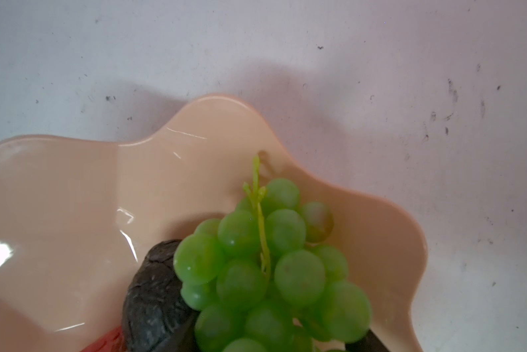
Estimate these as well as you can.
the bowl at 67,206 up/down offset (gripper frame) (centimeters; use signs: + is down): -2.9
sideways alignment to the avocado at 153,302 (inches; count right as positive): -2.3
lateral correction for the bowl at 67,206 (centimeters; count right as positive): -10.9
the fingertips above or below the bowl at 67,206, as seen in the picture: below
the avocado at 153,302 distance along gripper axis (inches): 0.6
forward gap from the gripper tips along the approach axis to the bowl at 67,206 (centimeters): 4.6
